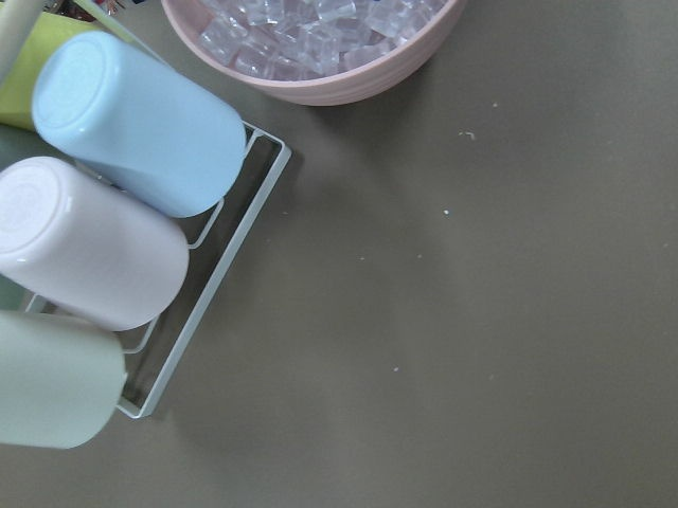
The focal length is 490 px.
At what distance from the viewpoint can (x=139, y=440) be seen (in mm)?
365

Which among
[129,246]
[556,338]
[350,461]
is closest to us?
[129,246]

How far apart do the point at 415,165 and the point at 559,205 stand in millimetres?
97

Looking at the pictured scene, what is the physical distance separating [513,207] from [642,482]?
0.177 meters

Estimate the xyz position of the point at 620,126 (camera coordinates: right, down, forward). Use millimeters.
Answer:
(177, -83, 310)

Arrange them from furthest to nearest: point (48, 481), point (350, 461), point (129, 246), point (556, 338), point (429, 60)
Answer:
1. point (48, 481)
2. point (429, 60)
3. point (350, 461)
4. point (556, 338)
5. point (129, 246)

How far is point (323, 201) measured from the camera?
355 mm

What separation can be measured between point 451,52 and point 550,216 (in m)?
0.134

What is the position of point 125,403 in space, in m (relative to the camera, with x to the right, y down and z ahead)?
(-0.159, 0.109, 0.367)

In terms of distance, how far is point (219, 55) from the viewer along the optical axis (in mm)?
305

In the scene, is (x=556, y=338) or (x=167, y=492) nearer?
(x=556, y=338)

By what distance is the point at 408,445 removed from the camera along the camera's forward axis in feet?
1.040

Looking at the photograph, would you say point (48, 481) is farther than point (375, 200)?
Yes

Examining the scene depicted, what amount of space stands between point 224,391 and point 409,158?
21.1 centimetres

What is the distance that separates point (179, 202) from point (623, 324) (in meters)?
0.269

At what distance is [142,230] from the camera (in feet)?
0.837

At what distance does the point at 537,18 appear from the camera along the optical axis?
1.093ft

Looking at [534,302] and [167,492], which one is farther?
[167,492]

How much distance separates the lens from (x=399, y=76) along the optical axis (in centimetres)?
29.2

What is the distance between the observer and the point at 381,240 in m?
0.340

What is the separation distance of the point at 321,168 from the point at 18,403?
9.08 inches

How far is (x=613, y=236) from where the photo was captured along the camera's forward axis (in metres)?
0.303

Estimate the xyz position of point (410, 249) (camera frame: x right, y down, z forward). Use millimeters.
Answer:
(48, -5, 334)
